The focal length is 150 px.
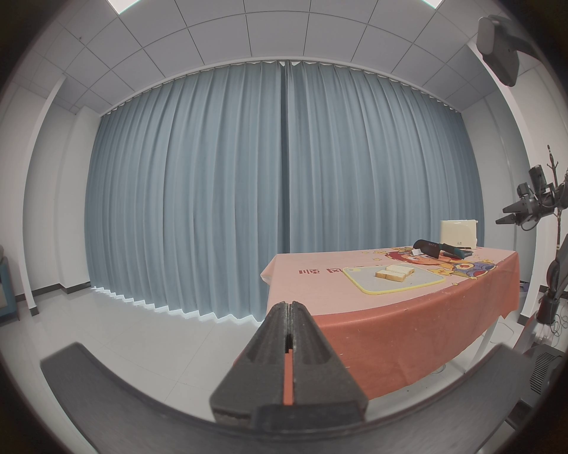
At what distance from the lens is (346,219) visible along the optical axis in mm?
1312

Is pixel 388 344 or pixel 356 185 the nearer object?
pixel 388 344

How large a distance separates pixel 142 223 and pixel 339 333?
6.312ft

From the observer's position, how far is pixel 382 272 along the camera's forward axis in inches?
14.50

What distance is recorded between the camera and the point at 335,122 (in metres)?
1.30

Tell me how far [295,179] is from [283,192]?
150 mm

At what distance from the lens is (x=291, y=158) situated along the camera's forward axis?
1.26 meters

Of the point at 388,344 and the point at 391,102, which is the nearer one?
the point at 388,344

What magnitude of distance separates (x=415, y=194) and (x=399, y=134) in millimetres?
681

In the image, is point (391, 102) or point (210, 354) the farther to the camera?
point (391, 102)

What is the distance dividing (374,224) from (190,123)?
2.13m

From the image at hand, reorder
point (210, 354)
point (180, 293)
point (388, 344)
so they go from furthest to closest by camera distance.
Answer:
point (180, 293)
point (210, 354)
point (388, 344)

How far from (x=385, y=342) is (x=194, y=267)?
1487 mm

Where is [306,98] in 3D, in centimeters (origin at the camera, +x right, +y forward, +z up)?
(23.2, 128.9, 128.7)

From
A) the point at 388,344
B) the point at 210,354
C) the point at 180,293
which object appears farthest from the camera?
the point at 180,293

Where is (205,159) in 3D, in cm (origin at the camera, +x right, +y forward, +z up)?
(-75.3, 131.9, 63.0)

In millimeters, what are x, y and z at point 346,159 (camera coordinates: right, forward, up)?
(592, 1308, 609)

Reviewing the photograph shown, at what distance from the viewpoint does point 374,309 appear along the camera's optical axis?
0.737ft

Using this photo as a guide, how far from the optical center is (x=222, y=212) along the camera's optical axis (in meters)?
1.33

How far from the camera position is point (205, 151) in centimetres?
131.5

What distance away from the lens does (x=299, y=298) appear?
0.30 m

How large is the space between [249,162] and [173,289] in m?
1.47

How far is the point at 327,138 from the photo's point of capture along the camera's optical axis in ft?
4.26
